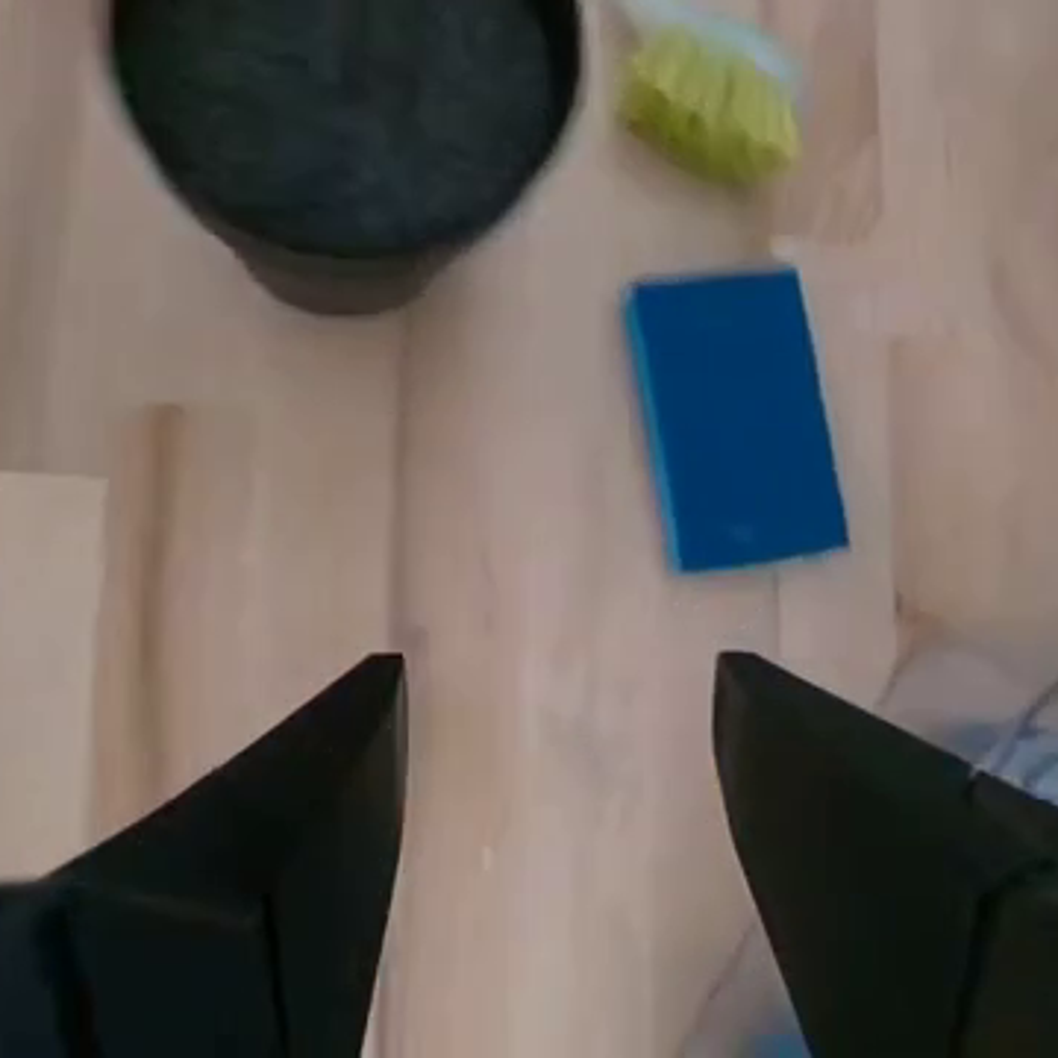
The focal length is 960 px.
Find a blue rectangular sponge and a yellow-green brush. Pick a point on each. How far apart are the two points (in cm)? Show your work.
Blue rectangular sponge: pixel (745, 468), depth ≈ 33.2 cm
Yellow-green brush: pixel (712, 83), depth ≈ 33.0 cm
Offset in the image plane ≈ 13.5 cm
Depth offset = 33.2 − 33.0 = 0.2 cm
Straight-line distance = √(offset in the image plane² + depth offset²) = √(13.5² + 0.2²) = 13.5 cm
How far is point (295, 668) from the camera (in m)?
0.31
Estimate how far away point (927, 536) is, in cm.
35.5
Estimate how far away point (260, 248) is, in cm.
23.2
